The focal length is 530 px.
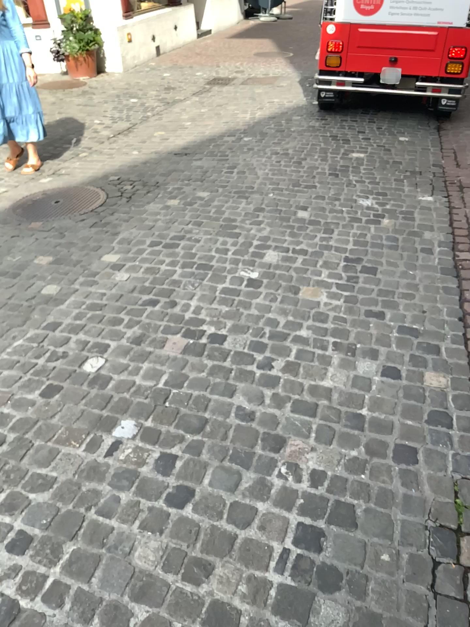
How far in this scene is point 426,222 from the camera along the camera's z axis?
3.54 m

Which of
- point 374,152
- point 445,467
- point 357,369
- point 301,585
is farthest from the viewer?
point 374,152

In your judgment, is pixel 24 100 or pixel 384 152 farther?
pixel 384 152

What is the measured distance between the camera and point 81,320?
2607 millimetres

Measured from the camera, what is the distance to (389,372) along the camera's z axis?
2.25m

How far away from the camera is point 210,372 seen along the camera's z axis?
2256mm

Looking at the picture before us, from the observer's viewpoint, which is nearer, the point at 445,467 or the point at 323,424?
the point at 445,467

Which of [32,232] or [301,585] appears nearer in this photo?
[301,585]

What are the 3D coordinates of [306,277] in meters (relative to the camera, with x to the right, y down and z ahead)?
(0.40, -0.17, 2.94)

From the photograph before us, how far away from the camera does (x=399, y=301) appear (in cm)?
273

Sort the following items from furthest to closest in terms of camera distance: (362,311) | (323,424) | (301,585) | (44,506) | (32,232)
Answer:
(32,232) > (362,311) > (323,424) > (44,506) > (301,585)

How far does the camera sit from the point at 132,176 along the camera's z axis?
4.44 m

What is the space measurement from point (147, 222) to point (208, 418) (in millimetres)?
1919

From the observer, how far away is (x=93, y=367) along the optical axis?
229cm

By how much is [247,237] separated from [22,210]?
5.97 ft

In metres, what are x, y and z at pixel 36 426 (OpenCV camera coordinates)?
(-0.75, 0.45, 2.00)

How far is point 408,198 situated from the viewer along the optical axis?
12.8ft

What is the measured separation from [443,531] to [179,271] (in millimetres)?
1896

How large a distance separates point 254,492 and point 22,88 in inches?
162

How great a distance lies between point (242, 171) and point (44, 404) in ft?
9.37

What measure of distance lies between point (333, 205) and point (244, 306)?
146 cm

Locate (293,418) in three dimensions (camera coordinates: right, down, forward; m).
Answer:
(0.23, 0.43, 2.03)

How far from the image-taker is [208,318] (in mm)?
2600
